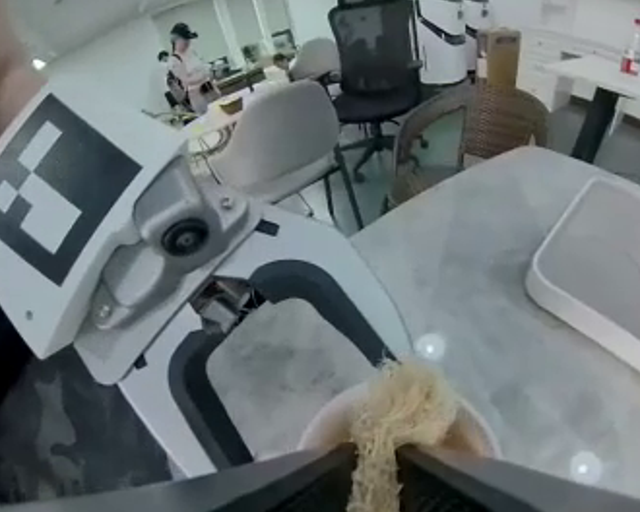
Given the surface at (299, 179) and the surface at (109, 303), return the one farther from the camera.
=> The surface at (299, 179) is more distant.
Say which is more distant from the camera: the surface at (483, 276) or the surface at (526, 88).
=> The surface at (526, 88) is further.
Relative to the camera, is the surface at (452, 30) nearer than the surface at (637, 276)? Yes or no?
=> no
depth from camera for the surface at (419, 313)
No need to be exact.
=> It's about 23 cm away.
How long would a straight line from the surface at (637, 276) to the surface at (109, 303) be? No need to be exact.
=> I get 37 cm.
